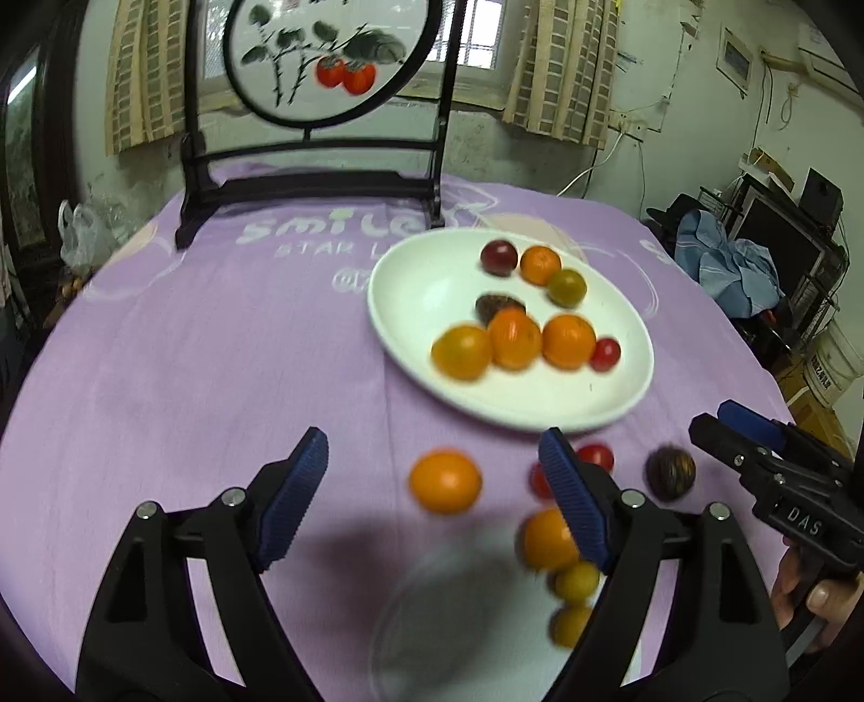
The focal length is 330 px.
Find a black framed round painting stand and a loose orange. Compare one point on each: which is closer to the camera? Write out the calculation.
Black framed round painting stand: pixel (313, 179), depth ≈ 38.2 cm
Loose orange: pixel (445, 482), depth ≈ 15.5 cm
Comparison: 15.5 < 38.2
Answer: loose orange
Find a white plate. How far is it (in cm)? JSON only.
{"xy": [432, 276], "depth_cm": 31.6}
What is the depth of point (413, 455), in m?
0.193
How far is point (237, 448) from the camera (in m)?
0.175
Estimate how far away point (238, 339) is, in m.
0.235
